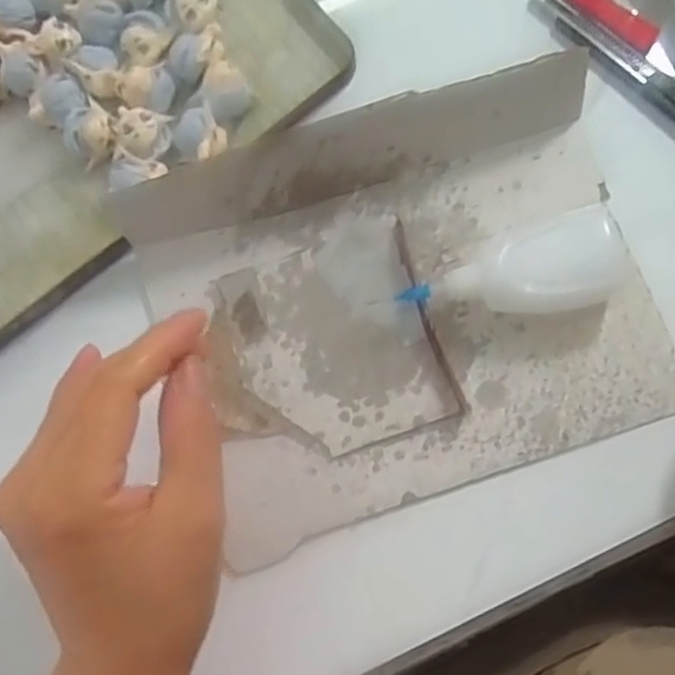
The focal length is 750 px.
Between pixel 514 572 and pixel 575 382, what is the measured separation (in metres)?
0.093

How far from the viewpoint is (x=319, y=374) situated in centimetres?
36.0

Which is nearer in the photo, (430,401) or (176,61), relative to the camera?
(430,401)

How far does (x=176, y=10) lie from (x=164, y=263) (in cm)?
13.3

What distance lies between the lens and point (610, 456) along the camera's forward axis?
0.342 metres

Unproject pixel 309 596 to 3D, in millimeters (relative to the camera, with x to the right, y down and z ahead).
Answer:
(-13, 119, 348)

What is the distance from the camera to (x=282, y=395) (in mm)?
359

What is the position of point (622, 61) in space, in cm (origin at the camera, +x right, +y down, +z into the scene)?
(14.8, -14.4, 37.9)

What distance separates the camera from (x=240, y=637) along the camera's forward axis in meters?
0.344

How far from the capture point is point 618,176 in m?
0.369

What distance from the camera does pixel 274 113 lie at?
395mm

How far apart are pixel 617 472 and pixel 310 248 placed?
18.2 centimetres

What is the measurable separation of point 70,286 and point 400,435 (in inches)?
7.04

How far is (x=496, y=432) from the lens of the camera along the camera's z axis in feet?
1.148

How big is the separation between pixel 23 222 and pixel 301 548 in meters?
0.215

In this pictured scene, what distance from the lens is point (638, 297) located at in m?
0.358

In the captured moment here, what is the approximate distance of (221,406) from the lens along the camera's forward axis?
35.9 cm

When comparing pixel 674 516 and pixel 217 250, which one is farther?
pixel 217 250

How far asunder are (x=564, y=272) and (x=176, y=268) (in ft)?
0.618

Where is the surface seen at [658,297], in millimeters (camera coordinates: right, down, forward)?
(158, -20, 358)

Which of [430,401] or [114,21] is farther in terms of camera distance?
[114,21]
